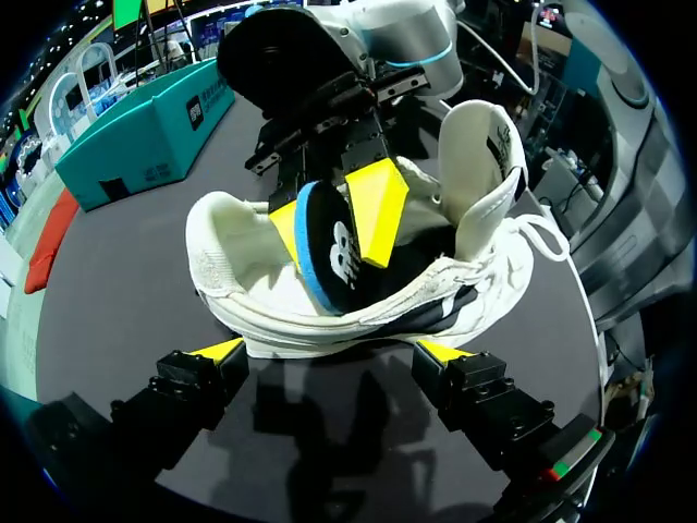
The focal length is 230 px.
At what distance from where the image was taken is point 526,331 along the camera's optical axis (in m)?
0.19

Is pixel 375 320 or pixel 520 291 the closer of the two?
pixel 375 320

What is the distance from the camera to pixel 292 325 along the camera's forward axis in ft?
0.34

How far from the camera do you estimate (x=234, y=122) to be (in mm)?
371

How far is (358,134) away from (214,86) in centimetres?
44.0

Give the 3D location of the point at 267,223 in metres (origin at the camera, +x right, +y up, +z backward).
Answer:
(-0.042, 0.021, -0.127)

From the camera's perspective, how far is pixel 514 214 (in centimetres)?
28.8

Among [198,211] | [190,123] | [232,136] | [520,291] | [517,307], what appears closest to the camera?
[198,211]

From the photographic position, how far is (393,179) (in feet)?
0.30

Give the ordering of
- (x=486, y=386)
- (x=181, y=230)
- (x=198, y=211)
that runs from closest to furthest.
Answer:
(x=486, y=386), (x=198, y=211), (x=181, y=230)

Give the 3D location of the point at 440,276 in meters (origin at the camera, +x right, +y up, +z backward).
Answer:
(0.045, -0.007, -0.097)

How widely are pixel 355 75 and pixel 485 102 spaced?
7.4 centimetres

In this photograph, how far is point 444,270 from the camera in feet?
0.32

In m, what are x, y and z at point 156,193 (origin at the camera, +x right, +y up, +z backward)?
(-0.285, 0.104, -0.259)

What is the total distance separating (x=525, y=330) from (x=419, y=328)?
0.553ft

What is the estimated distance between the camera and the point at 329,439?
0.14m

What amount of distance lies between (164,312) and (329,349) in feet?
0.55

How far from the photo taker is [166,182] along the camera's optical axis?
10.42 inches

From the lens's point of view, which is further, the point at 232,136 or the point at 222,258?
the point at 232,136

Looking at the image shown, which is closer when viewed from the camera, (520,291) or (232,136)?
(520,291)

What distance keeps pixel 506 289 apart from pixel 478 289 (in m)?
0.04

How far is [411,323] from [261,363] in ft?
0.39

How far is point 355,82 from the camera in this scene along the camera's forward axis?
3.89 inches
